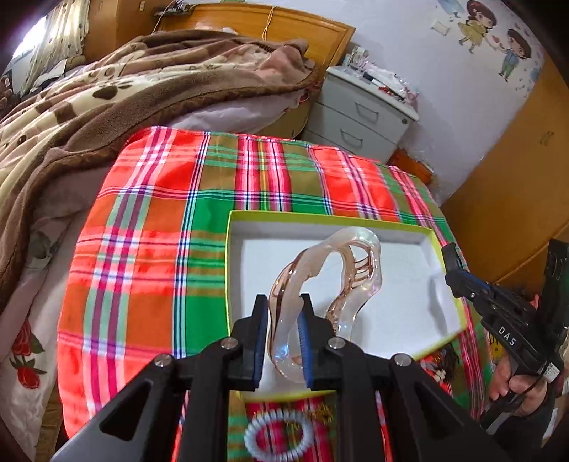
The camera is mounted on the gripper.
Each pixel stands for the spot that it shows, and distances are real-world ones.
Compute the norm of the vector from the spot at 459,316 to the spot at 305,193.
Roughly 0.266 m in a straight line.
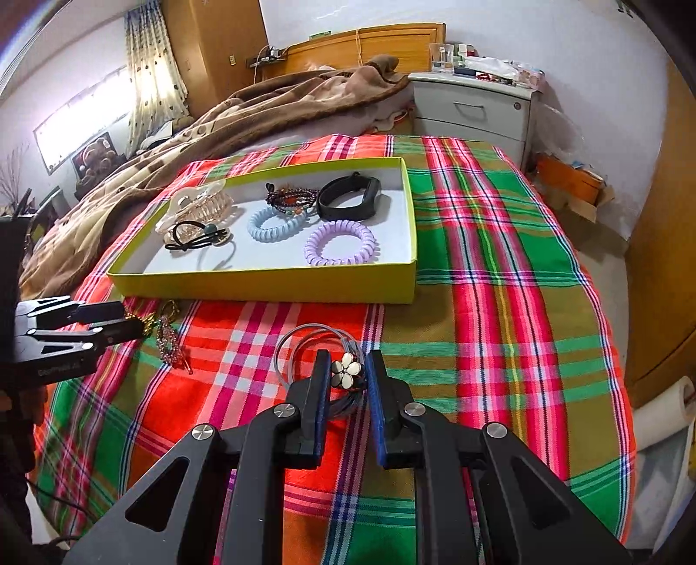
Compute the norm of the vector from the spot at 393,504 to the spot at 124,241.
Roughly 0.446 m in a straight line.
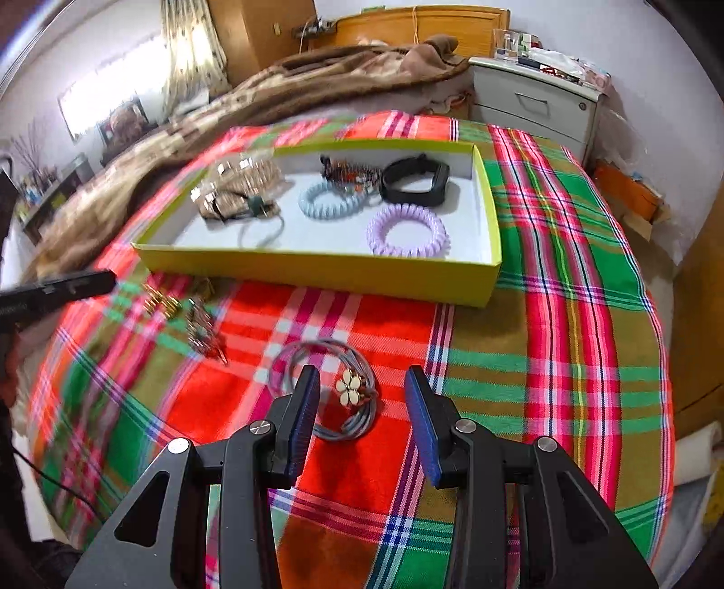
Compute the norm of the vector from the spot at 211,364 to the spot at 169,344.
Roughly 0.046 m in a straight line.
